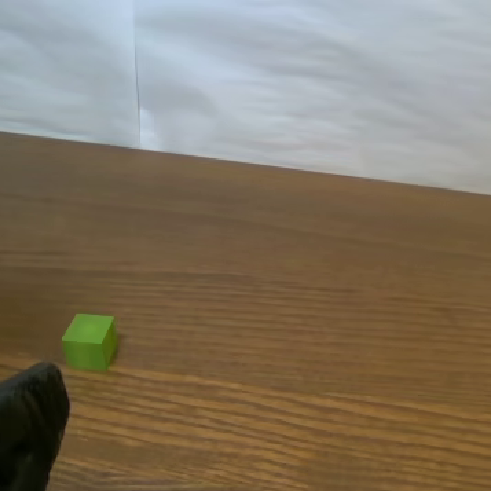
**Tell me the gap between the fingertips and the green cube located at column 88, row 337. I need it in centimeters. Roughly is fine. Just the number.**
24

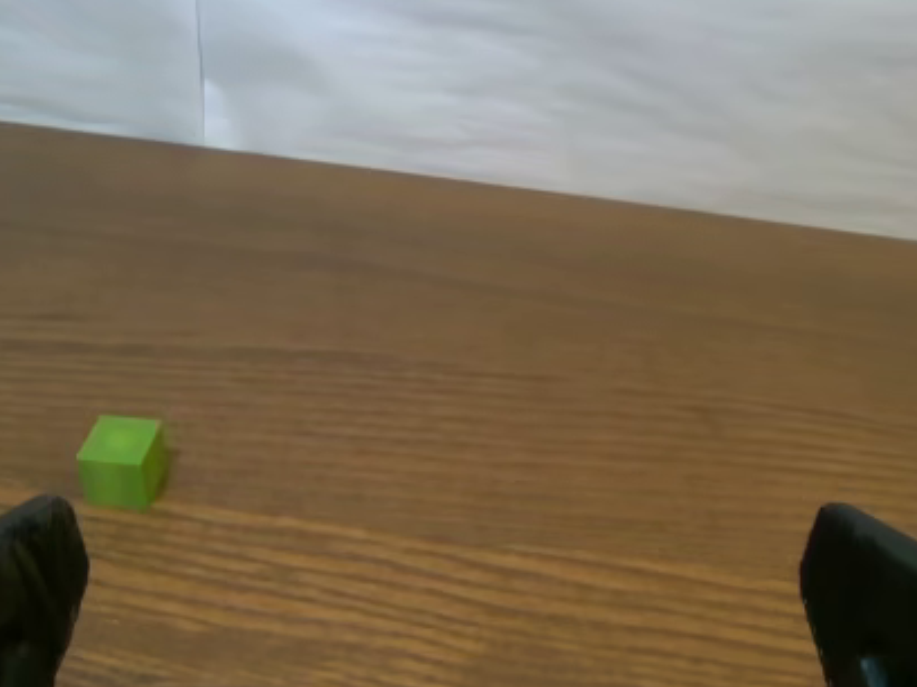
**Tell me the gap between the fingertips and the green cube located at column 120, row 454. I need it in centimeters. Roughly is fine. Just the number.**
24

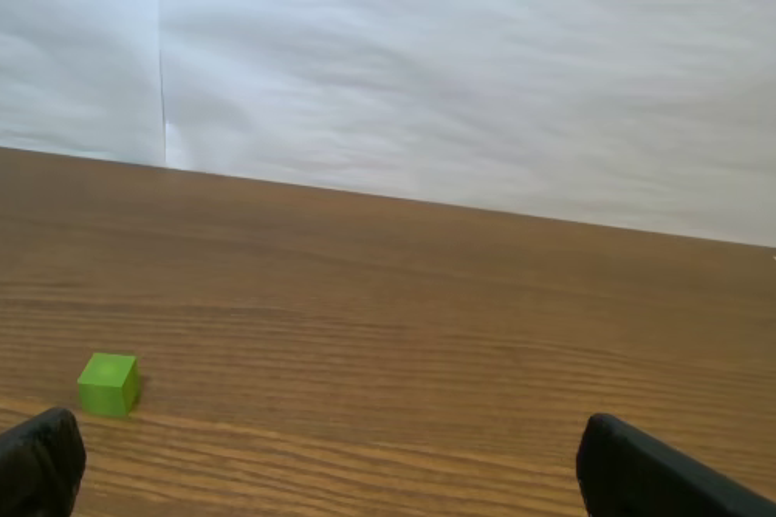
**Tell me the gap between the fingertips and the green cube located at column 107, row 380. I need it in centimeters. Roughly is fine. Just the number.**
24

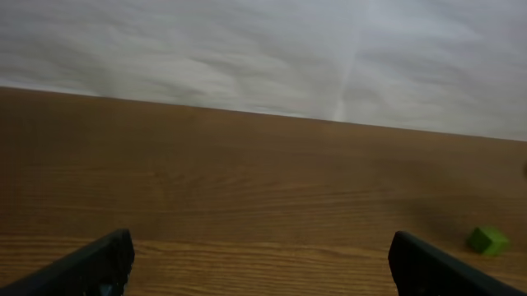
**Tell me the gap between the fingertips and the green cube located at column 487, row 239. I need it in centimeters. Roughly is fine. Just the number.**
39

